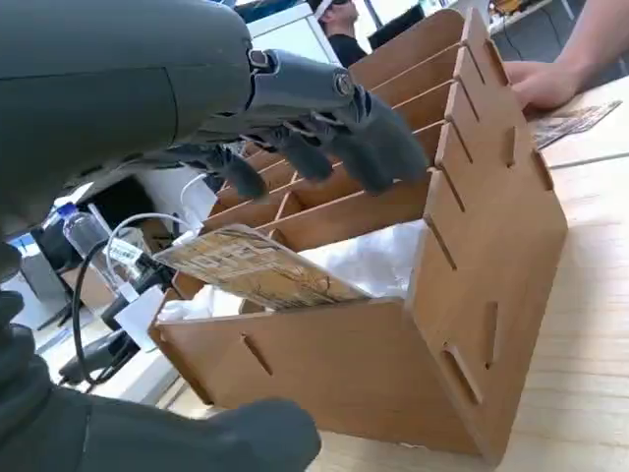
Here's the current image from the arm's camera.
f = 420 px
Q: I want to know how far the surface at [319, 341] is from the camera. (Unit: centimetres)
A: 15.4
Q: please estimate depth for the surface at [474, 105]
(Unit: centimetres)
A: 17.0
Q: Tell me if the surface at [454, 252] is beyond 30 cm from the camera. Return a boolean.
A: False
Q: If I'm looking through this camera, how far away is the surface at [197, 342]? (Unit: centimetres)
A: 22.5
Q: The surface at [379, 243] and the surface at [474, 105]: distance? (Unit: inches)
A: 2.7
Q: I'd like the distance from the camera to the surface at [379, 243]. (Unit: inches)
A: 6.4
